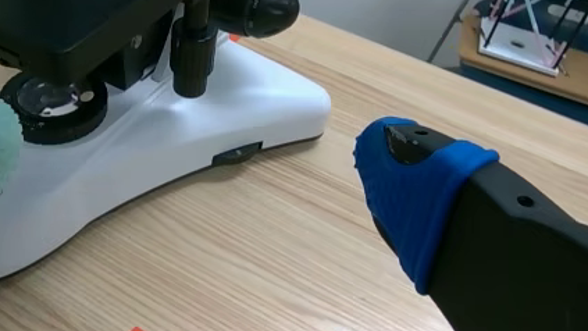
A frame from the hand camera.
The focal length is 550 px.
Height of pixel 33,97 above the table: 0.090 metres.
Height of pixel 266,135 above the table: 0.027 metres.
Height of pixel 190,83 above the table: 0.092 metres.
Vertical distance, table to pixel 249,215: 0.000 metres.
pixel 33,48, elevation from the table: 0.182 metres.
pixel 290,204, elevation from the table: 0.000 metres.
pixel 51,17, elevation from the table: 0.184 metres.
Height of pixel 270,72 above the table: 0.054 metres.
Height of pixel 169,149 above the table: 0.047 metres.
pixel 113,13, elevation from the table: 0.184 metres.
